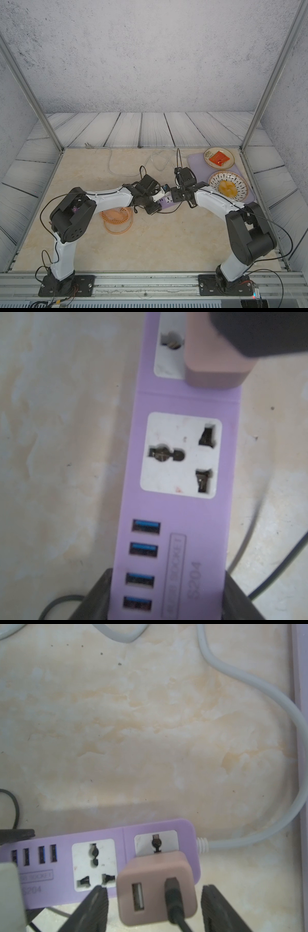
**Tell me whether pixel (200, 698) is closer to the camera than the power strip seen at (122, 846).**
no

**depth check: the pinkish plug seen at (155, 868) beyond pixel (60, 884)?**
no

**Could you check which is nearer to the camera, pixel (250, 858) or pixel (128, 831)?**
pixel (128, 831)

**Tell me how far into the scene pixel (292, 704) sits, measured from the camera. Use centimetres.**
~16.3 cm

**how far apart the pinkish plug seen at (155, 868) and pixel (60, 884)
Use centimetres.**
~8.3 cm

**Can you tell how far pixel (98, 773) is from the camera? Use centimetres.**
~16.9 cm

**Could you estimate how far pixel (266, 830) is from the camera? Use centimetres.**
~15.7 cm

